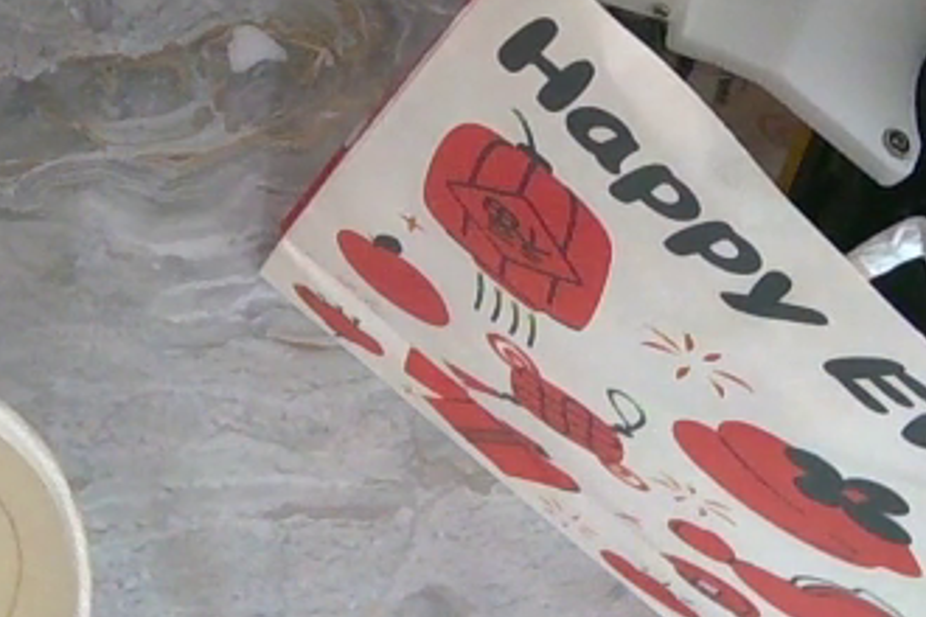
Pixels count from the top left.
Q: find the forward offset of the bag located at <798, 466> from the fingertips along the gripper's pointing direction
Use centimeters. Format: JSON
A: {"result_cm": 11.3}
Q: how far left-right is the bag located at <798, 466> relative to the hand
Use centimeters. Format: JSON Count right as positive.
A: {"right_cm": 6.2}
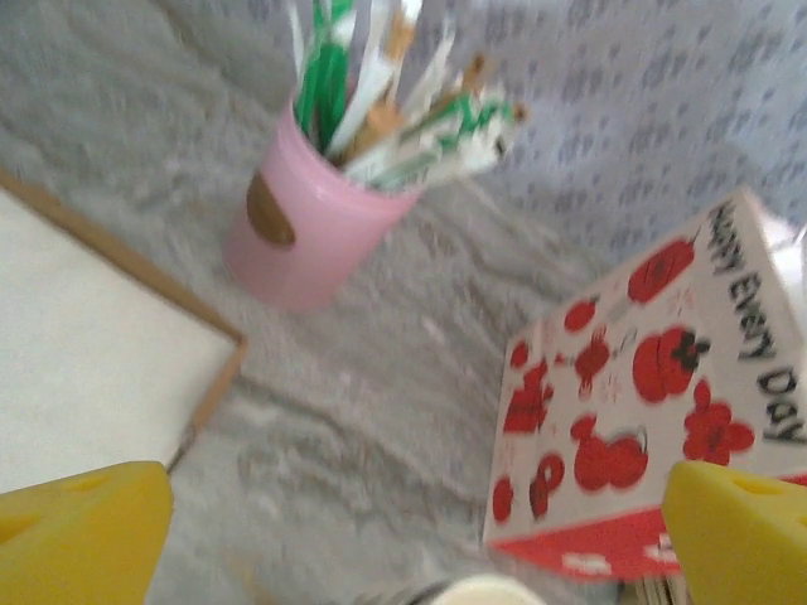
Q: find the forward offset of the pink cup located at <293, 264> from the fingertips along the gripper's pointing direction
Use centimeters. Format: JSON
A: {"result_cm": 26.5}
Q: how far left-right is the red-and-white paper bag located at <671, 364> relative to the hand
Use centimeters. Format: JSON Positive means right.
A: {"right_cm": 16.8}
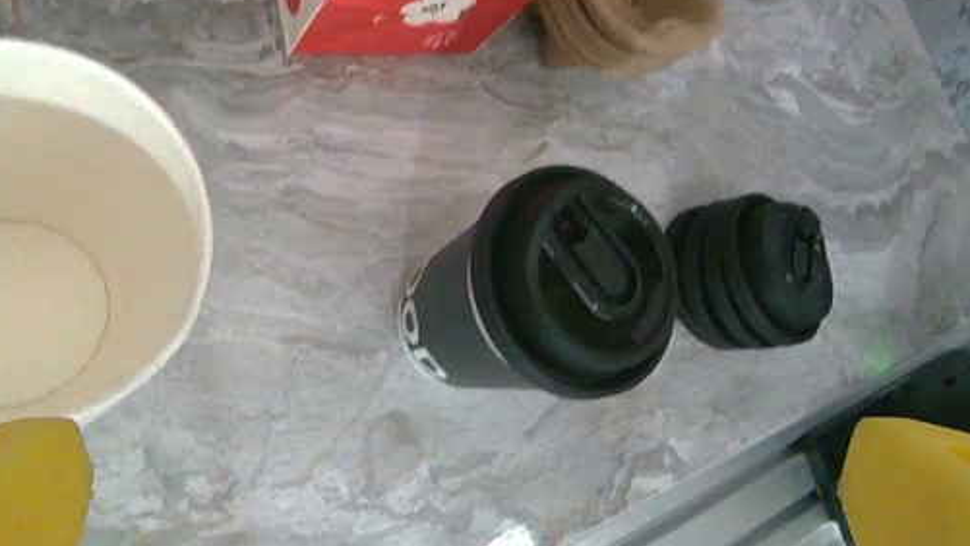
Q: find the forward offset of the cup located at <550, 299> from the fingertips along the gripper's pointing direction
Use centimeters. Format: JSON
A: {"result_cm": 15.3}
Q: how far left-right is the round black lid located at <783, 252> relative to the hand
Use centimeters. Format: JSON Positive means right.
A: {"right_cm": 17.5}
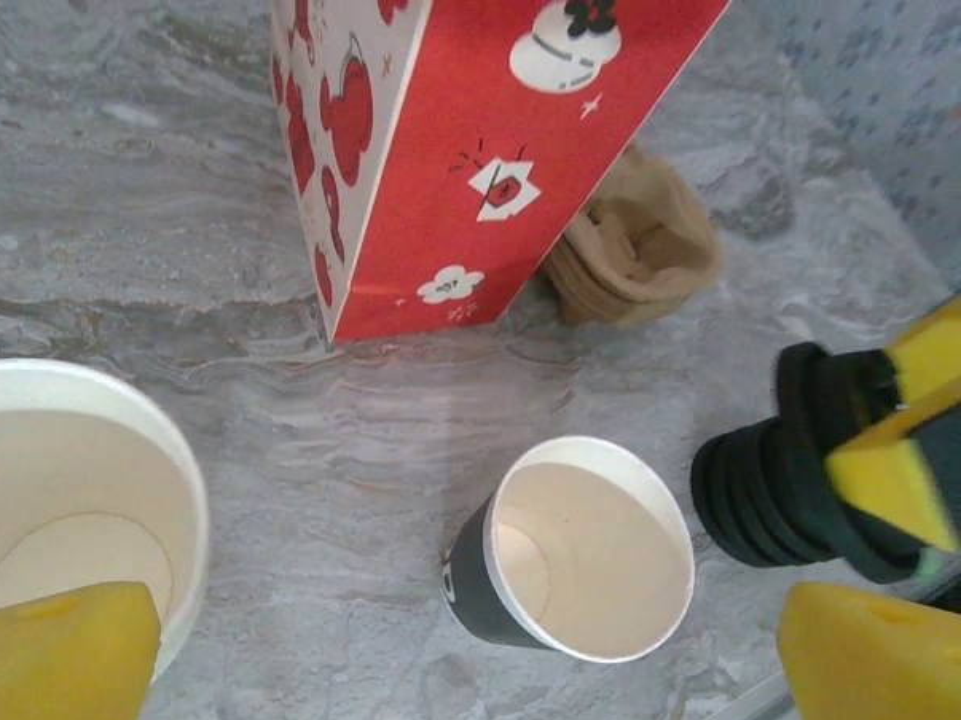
Q: find the forward offset of the cup located at <572, 564> from the fingertips along the gripper's pointing direction
Use centimeters. Format: JSON
A: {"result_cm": 18.5}
Q: how far left-right is the cup located at <572, 564> relative to the hand
Use centimeters. Format: JSON Count right as positive.
A: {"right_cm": 5.6}
